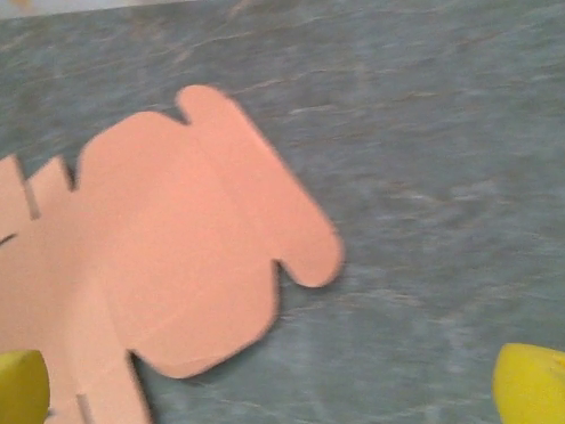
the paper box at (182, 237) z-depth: 11.8 inches.
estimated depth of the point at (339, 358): 9.4 inches.
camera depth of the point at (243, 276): 10.8 inches.
